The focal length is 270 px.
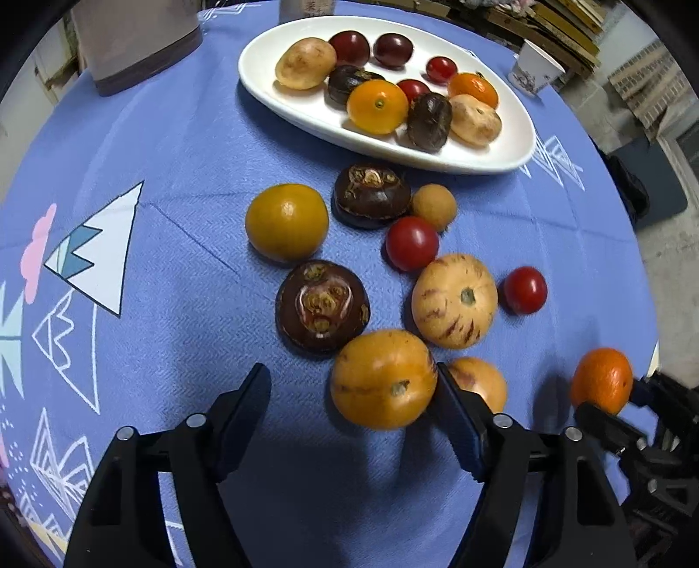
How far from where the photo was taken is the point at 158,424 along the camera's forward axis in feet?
0.332

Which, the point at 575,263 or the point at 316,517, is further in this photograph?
the point at 575,263

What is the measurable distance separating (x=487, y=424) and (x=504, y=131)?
0.780 ft

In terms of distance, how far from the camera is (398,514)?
110 millimetres

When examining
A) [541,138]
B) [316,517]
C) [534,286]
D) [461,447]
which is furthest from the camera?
[541,138]

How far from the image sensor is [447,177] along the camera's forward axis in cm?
16.5

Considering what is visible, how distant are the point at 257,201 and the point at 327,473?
0.430 ft

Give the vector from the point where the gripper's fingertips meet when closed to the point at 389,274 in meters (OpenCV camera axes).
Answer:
(0.020, -0.047, 0.009)

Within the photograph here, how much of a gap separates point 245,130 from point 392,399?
182 mm

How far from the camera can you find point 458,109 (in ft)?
0.478

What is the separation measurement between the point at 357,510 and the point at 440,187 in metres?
0.179

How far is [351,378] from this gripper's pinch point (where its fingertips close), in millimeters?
34

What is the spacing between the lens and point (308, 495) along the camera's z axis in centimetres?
10.7

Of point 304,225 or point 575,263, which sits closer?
point 304,225

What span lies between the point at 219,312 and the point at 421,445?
0.405 feet

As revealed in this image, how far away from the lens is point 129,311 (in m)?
0.111

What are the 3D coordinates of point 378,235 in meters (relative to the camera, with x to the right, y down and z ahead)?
(0.015, -0.034, 0.143)

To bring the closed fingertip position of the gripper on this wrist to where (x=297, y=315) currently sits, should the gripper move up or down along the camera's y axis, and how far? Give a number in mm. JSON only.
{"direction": "up", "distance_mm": 27}

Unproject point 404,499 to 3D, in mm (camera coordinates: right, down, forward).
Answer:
(29, 109, 113)

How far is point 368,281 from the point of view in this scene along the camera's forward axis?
0.137m

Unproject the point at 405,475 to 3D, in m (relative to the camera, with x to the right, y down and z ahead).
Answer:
(0.029, 0.093, 0.117)

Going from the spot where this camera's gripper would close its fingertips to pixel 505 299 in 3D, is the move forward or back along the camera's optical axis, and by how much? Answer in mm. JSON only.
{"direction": "forward", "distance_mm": 21}

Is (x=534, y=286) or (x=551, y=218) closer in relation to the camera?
(x=534, y=286)

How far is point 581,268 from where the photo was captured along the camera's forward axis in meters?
0.177

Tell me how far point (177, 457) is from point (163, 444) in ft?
0.049

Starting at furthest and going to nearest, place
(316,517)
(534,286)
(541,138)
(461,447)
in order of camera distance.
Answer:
(541,138)
(534,286)
(316,517)
(461,447)

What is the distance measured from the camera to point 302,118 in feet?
0.374
